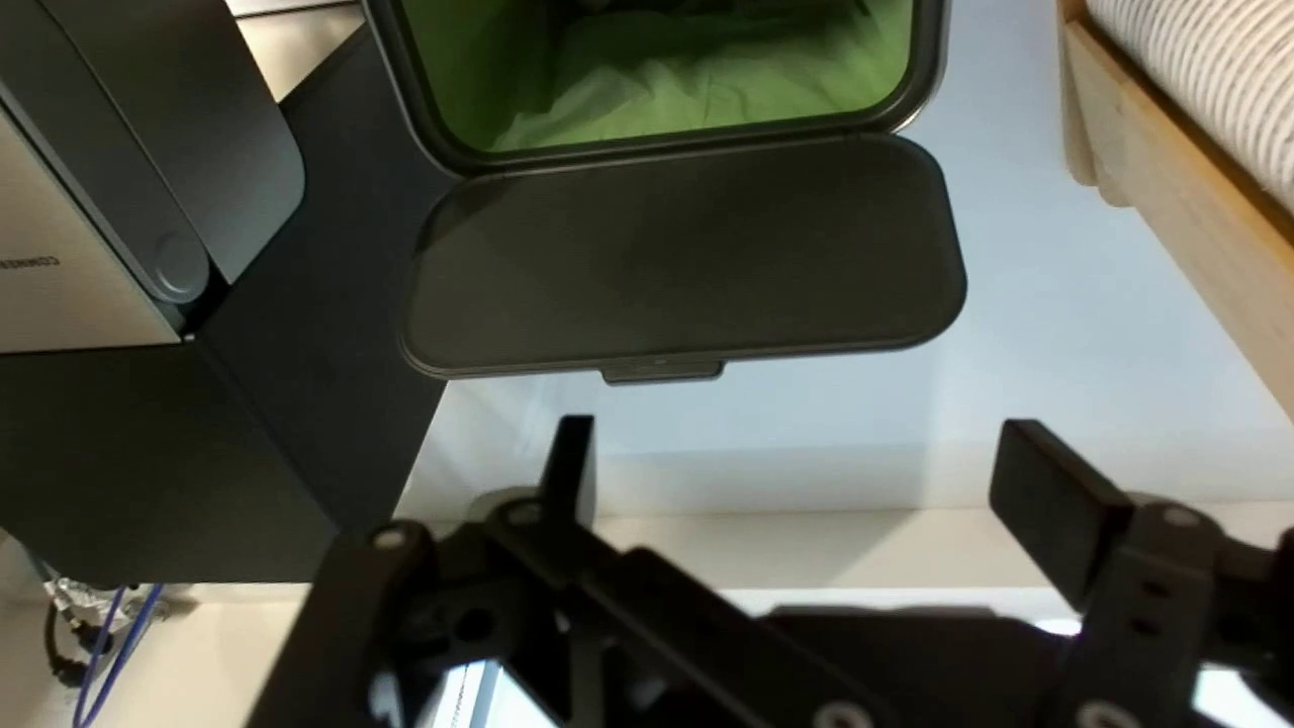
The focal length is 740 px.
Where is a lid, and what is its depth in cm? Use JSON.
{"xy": [644, 271], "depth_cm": 30.8}
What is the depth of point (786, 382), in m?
0.744
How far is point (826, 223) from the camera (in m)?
0.303
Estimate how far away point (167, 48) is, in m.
0.296
